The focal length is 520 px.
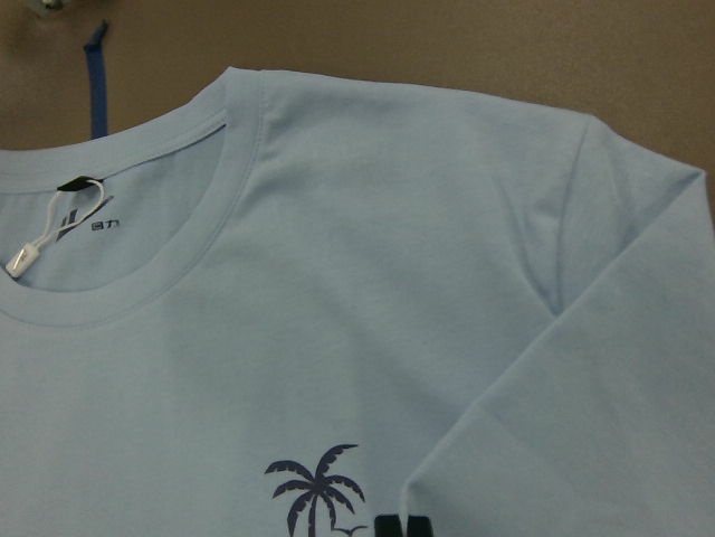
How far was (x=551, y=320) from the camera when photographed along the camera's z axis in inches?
7.70

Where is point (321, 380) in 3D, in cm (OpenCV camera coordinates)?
(-1.5, 4.7, 21.2)

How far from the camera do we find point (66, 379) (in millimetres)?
242

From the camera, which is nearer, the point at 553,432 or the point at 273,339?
the point at 553,432

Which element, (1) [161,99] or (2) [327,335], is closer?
(2) [327,335]

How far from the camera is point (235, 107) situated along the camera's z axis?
25.2cm

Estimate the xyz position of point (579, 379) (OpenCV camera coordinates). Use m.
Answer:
(0.080, 0.041, 0.188)

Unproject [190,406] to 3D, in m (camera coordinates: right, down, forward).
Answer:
(-0.073, 0.061, 0.224)

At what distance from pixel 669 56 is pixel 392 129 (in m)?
0.115

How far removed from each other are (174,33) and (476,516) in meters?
0.266

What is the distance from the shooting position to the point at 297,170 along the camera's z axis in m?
0.236

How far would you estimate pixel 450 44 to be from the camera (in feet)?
0.762

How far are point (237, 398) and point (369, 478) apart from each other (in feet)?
0.211

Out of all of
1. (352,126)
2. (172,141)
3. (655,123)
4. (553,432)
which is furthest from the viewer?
(172,141)

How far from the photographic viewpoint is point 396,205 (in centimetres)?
22.1

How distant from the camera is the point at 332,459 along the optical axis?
0.670ft

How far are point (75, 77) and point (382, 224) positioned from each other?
0.641 ft

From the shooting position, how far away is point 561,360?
7.46 inches

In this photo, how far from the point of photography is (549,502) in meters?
0.175

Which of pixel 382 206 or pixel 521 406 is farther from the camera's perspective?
pixel 382 206

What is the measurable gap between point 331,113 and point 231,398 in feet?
0.442

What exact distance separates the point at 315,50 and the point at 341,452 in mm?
183

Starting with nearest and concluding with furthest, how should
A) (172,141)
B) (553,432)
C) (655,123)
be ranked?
1. (553,432)
2. (655,123)
3. (172,141)
